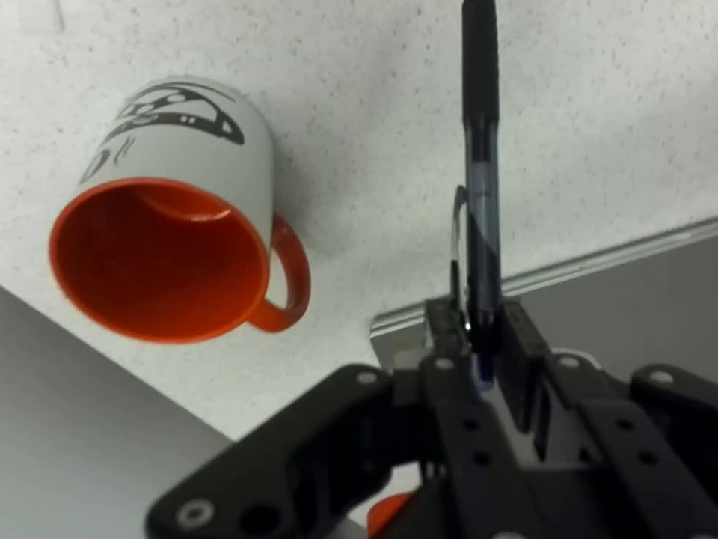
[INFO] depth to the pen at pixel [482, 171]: 16 centimetres
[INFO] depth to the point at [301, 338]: 38 centimetres
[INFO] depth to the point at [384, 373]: 12 centimetres
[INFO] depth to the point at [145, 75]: 27 centimetres
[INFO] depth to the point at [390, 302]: 37 centimetres
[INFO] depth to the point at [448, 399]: 11 centimetres
